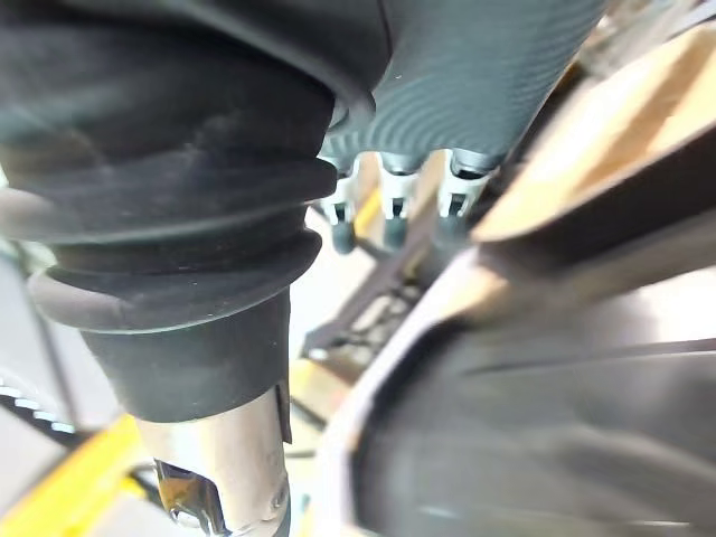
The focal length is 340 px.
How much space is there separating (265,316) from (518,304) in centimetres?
14.0

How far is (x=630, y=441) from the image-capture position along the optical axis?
0.088 meters

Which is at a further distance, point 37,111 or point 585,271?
point 585,271

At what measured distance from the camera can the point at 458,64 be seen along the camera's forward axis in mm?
63

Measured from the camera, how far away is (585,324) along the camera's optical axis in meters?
0.123

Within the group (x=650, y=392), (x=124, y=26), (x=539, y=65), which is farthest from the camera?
(x=650, y=392)

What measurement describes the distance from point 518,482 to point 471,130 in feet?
0.342

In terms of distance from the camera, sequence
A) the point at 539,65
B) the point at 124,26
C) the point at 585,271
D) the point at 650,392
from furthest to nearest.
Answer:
the point at 585,271 > the point at 650,392 > the point at 539,65 > the point at 124,26

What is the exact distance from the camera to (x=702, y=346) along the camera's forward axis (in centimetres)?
9.0

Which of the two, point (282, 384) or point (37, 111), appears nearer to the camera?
point (37, 111)

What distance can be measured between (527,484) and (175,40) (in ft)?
0.429

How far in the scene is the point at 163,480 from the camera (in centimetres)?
7.2

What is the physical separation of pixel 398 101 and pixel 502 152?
0.041 metres

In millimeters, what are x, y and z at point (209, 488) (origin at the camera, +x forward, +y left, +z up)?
(73, 30, -45)

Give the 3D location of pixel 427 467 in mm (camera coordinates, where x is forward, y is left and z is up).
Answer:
(156, -36, -85)

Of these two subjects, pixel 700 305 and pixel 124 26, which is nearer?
pixel 124 26

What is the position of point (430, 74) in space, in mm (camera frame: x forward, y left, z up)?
(65, -16, 40)

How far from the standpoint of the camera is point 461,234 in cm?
13.6

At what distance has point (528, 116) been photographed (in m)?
0.082

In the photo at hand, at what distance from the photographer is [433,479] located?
0.489ft

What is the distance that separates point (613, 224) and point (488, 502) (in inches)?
4.79

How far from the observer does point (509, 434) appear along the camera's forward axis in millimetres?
116

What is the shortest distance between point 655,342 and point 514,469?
0.207ft
